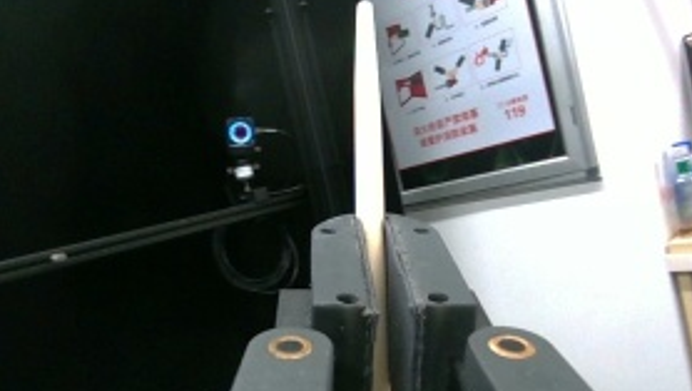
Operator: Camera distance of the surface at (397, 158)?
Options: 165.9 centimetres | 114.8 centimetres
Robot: 165.9 centimetres
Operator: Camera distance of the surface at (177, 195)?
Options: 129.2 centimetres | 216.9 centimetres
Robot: 129.2 centimetres
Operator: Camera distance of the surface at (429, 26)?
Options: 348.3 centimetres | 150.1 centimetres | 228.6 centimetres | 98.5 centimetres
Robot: 150.1 centimetres
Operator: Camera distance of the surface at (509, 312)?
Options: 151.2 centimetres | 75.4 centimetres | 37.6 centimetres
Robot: 151.2 centimetres
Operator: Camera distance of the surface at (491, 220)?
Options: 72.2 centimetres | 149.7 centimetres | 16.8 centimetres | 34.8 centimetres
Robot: 149.7 centimetres
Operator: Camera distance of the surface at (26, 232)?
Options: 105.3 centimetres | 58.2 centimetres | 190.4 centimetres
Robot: 105.3 centimetres
